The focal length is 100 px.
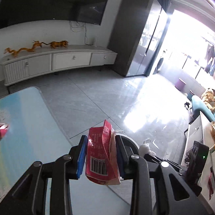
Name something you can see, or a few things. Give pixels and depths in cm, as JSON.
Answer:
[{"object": "red wrapper", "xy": [101, 158], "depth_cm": 9.2}, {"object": "TV cabinet", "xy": [56, 61], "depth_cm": 105.7}, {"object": "tabletop", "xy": [25, 140], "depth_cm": 18.2}]

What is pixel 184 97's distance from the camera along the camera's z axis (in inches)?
103.01

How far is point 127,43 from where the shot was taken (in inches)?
59.91

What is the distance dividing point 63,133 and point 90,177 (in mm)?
187

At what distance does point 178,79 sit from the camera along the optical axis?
2.985 m

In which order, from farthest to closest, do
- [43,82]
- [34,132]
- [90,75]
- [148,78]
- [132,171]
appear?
1. [148,78]
2. [90,75]
3. [43,82]
4. [34,132]
5. [132,171]

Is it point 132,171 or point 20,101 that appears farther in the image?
point 20,101

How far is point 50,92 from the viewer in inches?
39.45

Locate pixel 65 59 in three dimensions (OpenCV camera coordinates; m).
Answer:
(-0.530, -0.633, 1.137)

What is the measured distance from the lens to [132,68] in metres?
1.813

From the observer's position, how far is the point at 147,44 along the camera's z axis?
1.573 m

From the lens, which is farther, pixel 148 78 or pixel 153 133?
pixel 148 78

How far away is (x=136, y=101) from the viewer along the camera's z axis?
1.370 metres

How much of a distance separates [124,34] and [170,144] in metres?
1.869

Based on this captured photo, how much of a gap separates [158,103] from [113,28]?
165.8cm

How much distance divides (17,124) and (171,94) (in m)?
2.769

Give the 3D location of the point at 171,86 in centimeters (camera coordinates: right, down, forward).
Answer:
(209.4, -68.9, 278.8)

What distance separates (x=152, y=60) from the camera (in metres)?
2.168
